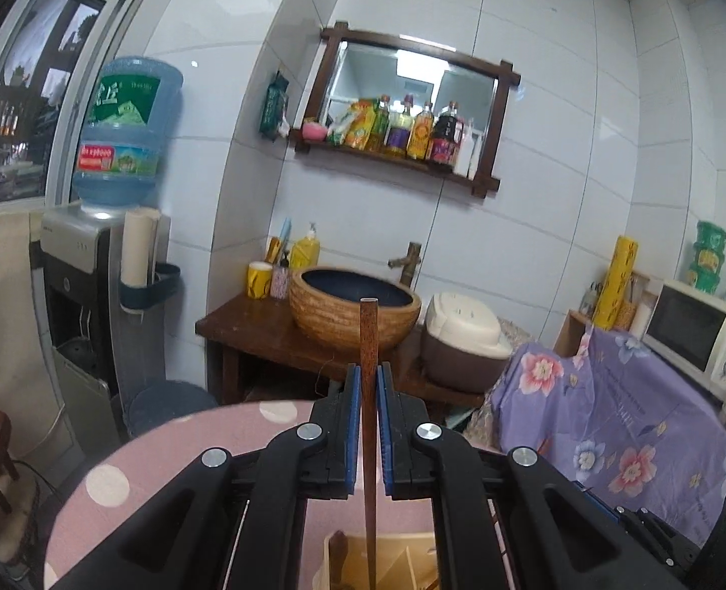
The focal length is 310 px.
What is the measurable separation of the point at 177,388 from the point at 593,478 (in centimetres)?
131.8

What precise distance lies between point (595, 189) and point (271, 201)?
1.314 meters

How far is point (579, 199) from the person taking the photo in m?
0.989

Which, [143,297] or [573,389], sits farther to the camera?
[573,389]

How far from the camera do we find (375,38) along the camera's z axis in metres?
0.855

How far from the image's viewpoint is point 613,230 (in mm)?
1001

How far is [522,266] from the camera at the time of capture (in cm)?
108.8

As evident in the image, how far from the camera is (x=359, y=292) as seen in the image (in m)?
1.026

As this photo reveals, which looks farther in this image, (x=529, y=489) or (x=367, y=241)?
(x=367, y=241)

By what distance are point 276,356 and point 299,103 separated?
90.3 cm

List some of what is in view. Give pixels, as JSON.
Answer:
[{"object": "dark wooden chopstick", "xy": [369, 338]}]

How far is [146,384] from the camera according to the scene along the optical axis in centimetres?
76.7

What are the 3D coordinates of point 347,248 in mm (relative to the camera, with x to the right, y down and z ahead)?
(-57, -172, 1125)

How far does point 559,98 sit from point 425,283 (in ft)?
3.232

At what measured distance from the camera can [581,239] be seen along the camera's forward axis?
1032 millimetres

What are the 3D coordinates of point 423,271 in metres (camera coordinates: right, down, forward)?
(0.225, -0.088, 1.126)

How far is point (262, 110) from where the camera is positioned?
2.463 feet

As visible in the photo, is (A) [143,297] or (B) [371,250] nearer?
(A) [143,297]
